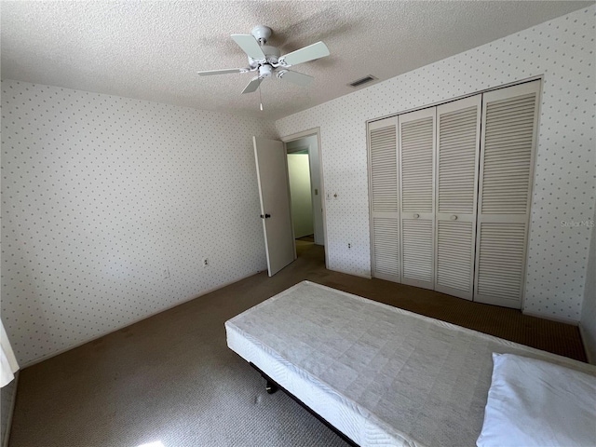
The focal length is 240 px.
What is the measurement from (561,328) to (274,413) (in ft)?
7.78

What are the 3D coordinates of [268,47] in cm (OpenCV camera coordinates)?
(-19, -115, 156)

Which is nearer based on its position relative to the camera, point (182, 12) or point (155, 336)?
point (182, 12)

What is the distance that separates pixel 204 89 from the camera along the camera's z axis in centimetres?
241

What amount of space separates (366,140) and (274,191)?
4.89 ft

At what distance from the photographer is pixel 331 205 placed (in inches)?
137

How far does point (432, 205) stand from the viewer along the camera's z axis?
2572mm

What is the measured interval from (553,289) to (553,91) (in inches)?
62.8

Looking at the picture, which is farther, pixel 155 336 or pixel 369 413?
pixel 155 336

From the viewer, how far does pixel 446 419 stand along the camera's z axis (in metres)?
0.91

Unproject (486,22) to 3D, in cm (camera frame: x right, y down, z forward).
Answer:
(135, -144, 170)

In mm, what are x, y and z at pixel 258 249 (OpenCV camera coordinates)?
(-633, 409, 3803)

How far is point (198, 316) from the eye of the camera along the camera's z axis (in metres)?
2.61

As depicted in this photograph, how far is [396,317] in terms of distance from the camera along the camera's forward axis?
5.27 ft

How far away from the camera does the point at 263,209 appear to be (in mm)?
3369

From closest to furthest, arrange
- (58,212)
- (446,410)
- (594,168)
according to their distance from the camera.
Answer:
(446,410) → (594,168) → (58,212)

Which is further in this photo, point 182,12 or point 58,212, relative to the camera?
point 58,212

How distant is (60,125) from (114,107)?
48 centimetres

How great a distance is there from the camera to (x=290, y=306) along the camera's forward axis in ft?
6.07

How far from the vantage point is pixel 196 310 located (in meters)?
2.74

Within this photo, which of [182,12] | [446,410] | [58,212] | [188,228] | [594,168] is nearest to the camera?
[446,410]

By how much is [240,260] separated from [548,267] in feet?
11.0

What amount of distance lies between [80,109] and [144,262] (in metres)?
1.57
